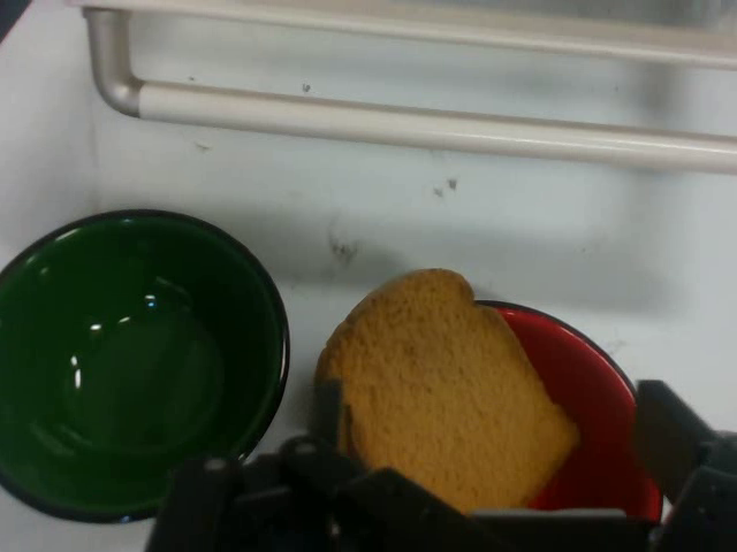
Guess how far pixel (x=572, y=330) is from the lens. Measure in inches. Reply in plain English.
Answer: The estimated depth of pixel (x=572, y=330) from the camera is 14.0 inches.
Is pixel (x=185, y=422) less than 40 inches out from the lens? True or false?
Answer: True
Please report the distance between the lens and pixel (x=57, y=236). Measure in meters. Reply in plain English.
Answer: From the lens, pixel (x=57, y=236) is about 0.347 meters away.
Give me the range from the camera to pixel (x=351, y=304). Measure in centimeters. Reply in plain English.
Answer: Measured from the camera, pixel (x=351, y=304) is 42.0 centimeters away.
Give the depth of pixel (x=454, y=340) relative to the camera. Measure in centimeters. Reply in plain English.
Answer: Along the camera's viewing axis, pixel (x=454, y=340) is 33.4 centimeters out.
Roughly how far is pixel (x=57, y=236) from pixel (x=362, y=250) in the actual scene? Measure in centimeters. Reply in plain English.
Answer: Pixel (x=57, y=236) and pixel (x=362, y=250) are 17.4 centimeters apart.
